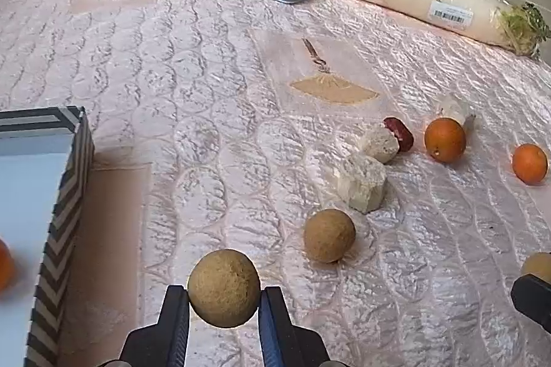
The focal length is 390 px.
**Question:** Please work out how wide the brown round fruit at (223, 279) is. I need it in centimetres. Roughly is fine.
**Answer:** Just about 2 cm.

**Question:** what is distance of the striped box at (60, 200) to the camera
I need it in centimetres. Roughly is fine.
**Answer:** I'd estimate 17 cm.

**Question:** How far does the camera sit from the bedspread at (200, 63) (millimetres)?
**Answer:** 299 mm or so.

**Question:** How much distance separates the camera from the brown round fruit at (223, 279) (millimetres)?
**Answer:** The camera is 111 mm from the brown round fruit at (223, 279).

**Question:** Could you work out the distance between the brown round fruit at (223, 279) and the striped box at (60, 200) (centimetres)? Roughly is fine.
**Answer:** Straight line: 10 cm.

